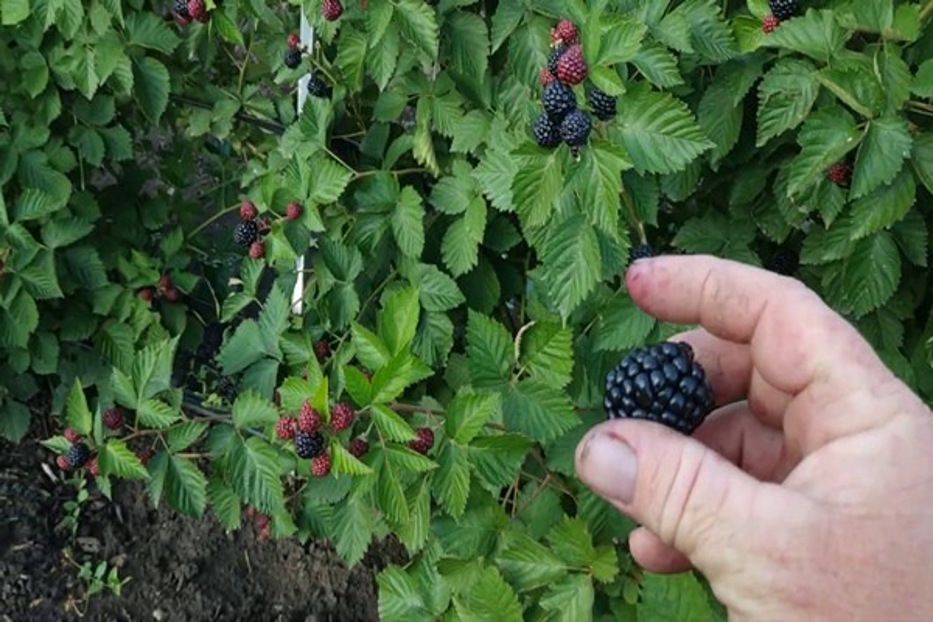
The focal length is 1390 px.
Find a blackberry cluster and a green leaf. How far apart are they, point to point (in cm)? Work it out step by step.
Blackberry cluster: at (565, 95), depth: about 84.8 cm
Green leaf: at (571, 263), depth: about 89.2 cm
Offset across the image: about 10.2 cm
Depth offset = 89.2 - 84.8 = 4.4 cm
Total distance = sqrt(offset across the image^2 + depth offset^2) = sqrt(10.2^2 + 4.4^2) = 11.1 cm
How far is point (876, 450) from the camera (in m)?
0.71
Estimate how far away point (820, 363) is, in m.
0.75
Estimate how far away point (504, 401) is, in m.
0.94
